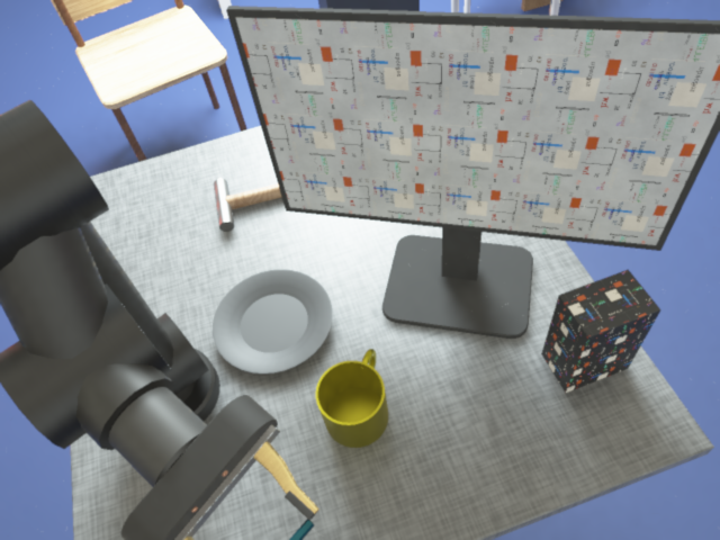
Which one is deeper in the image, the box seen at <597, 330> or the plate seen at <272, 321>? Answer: The plate
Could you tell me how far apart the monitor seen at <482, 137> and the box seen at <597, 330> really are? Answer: 0.262 m
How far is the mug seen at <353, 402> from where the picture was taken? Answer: 0.841 m
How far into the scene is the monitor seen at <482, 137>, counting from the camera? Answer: 0.691 m
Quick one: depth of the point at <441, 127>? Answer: 0.692 m
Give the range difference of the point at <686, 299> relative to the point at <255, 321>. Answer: 0.867 m
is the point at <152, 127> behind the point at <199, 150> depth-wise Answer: Yes
